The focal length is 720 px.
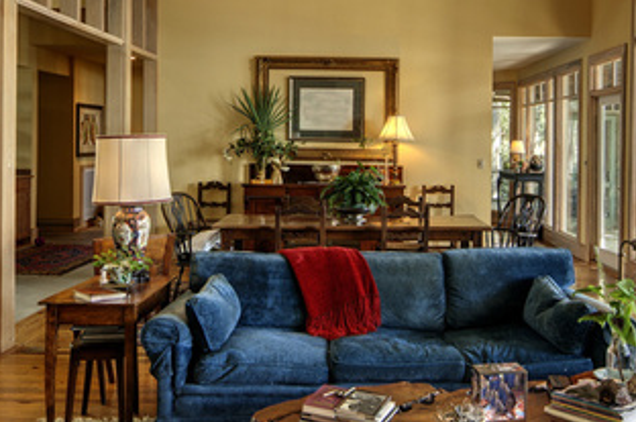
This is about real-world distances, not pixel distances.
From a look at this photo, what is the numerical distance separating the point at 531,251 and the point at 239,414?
187 cm

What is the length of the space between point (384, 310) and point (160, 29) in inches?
251

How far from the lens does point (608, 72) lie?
829 centimetres

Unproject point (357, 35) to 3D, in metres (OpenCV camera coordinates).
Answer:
(0.52, -2.26, 9.05)

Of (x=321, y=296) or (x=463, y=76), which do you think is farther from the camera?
(x=463, y=76)

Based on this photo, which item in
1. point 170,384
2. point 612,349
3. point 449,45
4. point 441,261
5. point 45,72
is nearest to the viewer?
point 612,349

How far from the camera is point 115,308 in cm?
351

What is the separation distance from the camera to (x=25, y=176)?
1015cm

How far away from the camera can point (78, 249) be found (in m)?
9.63

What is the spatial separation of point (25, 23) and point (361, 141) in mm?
4817

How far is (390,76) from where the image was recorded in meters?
9.07

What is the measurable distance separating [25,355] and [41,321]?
982mm

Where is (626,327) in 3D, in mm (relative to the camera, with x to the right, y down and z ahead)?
(1143, 421, 2665)

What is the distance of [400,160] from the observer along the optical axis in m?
9.26

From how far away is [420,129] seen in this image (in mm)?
9181

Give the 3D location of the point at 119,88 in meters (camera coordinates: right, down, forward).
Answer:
(-2.05, -1.29, 7.51)

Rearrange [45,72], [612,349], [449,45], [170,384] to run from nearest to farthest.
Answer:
[612,349], [170,384], [449,45], [45,72]

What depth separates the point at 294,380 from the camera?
3.47 m

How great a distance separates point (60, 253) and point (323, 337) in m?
6.34

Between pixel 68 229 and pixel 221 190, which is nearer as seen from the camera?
pixel 221 190

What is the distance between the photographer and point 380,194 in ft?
20.3

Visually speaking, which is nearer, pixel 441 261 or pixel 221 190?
pixel 441 261

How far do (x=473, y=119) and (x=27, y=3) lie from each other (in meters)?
5.77
